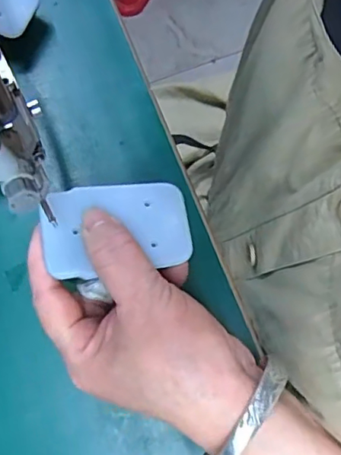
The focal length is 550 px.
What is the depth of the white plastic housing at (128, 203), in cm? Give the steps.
Opposite edges: (42, 242), (188, 219)
Actual span ≈ 7.1 cm
Span in pixels = √((188 - 42)² + (242 - 219)²) = 148 px
Depth = focal length · actual span / span in pixels = 550 · 7.1 / 148 = 26.4 cm
